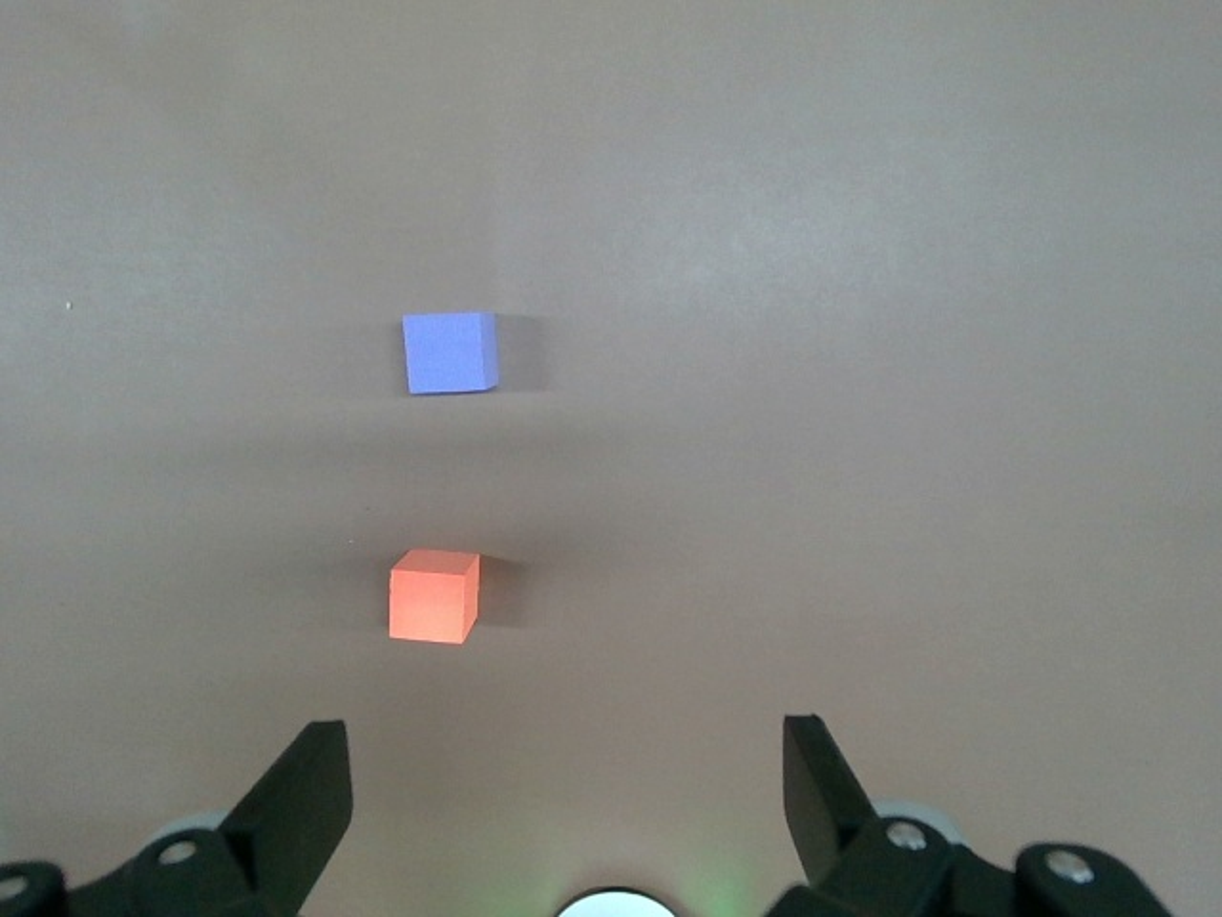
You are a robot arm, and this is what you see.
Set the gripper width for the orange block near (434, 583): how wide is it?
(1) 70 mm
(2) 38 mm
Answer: (1) 70 mm
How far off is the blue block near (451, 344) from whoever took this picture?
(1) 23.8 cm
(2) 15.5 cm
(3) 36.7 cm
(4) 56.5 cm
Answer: (4) 56.5 cm
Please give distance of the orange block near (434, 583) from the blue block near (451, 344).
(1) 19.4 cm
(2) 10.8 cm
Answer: (1) 19.4 cm
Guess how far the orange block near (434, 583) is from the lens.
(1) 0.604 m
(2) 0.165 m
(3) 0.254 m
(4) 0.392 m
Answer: (1) 0.604 m
